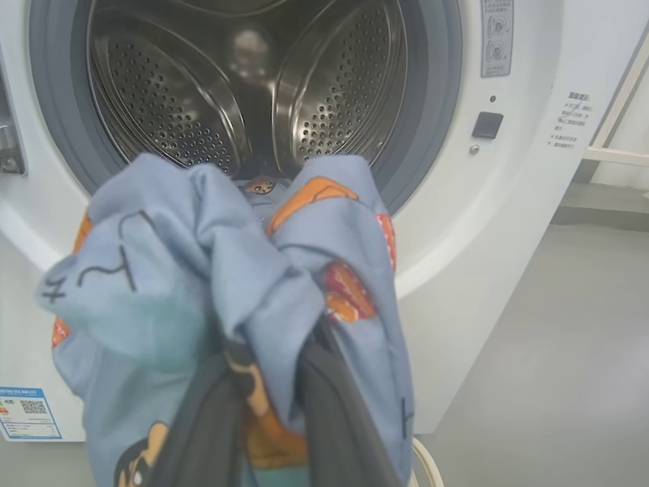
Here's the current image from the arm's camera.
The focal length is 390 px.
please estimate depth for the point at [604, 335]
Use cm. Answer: 85.4 cm, roughly.
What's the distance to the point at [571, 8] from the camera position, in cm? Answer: The depth is 27.9 cm.
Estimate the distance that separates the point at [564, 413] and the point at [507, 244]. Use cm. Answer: Roughly 43.4 cm in a straight line.
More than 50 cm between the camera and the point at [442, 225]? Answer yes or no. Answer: no
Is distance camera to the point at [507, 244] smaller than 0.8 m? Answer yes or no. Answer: yes
